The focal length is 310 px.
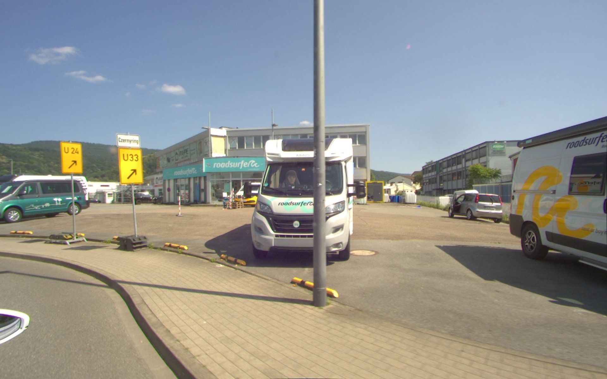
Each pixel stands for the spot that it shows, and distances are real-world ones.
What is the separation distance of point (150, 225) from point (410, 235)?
9.91m

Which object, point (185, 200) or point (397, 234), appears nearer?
point (397, 234)

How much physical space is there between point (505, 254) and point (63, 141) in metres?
12.4

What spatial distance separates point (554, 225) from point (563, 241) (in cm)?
44

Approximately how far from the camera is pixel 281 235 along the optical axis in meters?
5.92

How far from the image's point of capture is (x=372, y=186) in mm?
45278

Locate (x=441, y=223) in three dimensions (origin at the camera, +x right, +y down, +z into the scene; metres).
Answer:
(6.51, 1.29, 14.64)

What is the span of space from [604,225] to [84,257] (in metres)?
10.1

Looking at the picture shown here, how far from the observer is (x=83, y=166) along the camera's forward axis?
386 inches

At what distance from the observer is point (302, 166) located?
689 centimetres

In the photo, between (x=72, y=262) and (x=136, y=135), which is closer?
(x=72, y=262)

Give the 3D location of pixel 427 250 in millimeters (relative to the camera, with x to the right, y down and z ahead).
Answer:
(2973, 1274, 7445)

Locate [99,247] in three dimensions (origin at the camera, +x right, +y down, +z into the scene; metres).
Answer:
(-5.73, 1.41, 8.70)

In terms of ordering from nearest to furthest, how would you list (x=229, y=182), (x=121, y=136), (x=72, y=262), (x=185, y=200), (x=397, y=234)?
(x=72, y=262), (x=121, y=136), (x=397, y=234), (x=229, y=182), (x=185, y=200)

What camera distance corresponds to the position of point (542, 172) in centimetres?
644

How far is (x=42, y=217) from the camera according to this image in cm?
1639

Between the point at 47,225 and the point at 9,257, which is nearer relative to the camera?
the point at 9,257

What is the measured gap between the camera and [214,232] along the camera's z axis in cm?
1084

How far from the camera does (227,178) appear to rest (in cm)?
3047

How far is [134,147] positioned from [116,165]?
643 millimetres

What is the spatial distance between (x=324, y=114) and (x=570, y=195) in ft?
16.2

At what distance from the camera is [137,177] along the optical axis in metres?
8.30

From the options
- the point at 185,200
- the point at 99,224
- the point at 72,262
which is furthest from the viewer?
the point at 185,200
